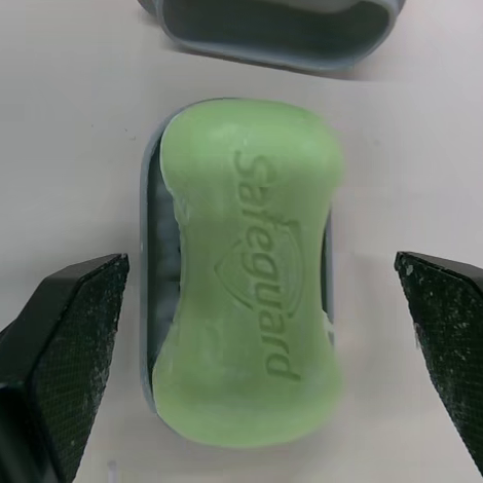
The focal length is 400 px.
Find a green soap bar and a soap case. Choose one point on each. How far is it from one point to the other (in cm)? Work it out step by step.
Green soap bar: pixel (249, 297), depth ≈ 9.1 cm
Soap case: pixel (145, 297), depth ≈ 10.8 cm
Offset in the image plane ≈ 2.7 cm
Depth offset = 10.8 - 9.1 = 1.7 cm
Distance = sqrt(offset in the image plane^2 + depth offset^2) = sqrt(2.7^2 + 1.7^2) = 3.2 cm
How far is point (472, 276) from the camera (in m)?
0.075
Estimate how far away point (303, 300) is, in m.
0.094
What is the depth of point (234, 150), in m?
0.092
